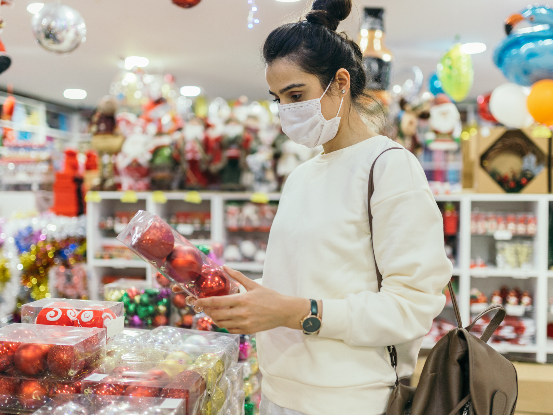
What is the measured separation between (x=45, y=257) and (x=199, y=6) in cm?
217

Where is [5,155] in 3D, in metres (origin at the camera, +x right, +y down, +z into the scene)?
(-2.90, -0.55, 4.56)

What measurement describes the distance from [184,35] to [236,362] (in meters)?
3.64

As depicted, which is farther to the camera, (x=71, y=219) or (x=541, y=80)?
(x=71, y=219)

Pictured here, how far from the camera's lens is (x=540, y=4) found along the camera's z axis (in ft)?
10.2

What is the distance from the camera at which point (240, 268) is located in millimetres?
3231

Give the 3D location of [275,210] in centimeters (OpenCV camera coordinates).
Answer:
(-1, 3, 318)

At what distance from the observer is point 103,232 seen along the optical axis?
11.4 feet

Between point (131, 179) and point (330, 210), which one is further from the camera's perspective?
point (131, 179)

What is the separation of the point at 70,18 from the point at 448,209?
102 inches

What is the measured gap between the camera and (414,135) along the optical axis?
3.49 metres

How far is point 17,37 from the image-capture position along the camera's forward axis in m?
4.06

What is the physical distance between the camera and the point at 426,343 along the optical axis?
115 inches

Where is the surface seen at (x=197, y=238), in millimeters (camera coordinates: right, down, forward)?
(-630, 248, 3411)

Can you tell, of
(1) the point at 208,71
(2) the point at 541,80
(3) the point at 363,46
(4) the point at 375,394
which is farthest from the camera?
(1) the point at 208,71

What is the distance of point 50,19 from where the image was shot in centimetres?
225

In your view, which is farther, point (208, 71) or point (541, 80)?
point (208, 71)

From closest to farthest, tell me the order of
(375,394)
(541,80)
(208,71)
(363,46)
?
(375,394) < (541,80) < (363,46) < (208,71)

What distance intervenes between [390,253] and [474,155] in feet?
8.60

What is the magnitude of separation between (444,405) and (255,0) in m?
3.14

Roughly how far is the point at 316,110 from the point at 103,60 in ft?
15.0

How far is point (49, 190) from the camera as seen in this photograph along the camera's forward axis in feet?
14.1

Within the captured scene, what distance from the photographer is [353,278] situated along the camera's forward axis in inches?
33.9
